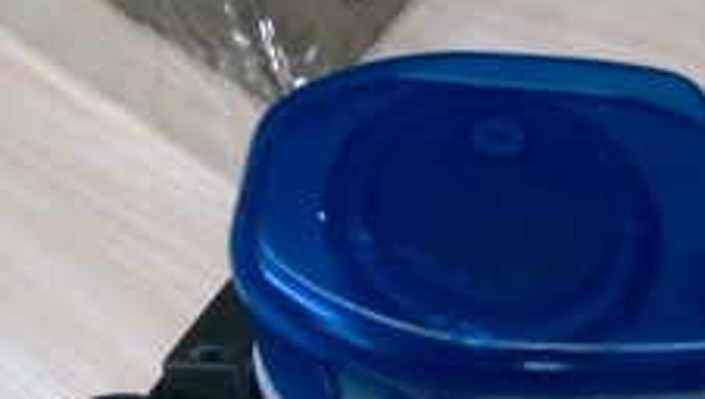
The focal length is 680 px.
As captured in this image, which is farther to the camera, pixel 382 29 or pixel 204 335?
pixel 382 29

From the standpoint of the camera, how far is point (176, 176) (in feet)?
0.826

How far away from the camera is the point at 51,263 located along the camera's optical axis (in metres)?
0.244

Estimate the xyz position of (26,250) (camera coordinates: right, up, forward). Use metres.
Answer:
(-0.111, -0.018, 0.247)

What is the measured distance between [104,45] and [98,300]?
4.06 inches

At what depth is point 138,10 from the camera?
0.876 feet

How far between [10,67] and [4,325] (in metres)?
0.103

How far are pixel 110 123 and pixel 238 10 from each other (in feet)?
0.288

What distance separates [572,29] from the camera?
0.257 meters

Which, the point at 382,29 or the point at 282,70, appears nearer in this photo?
the point at 282,70

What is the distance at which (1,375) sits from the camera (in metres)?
0.230

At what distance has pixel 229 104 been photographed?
26.2 cm

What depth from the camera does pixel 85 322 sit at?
0.766ft

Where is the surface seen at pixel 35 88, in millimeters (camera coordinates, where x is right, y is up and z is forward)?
(-118, 41, 274)

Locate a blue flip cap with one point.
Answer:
(510,232)

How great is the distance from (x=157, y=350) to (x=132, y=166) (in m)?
0.069

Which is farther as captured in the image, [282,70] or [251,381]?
[282,70]

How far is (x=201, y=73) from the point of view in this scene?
26.8cm
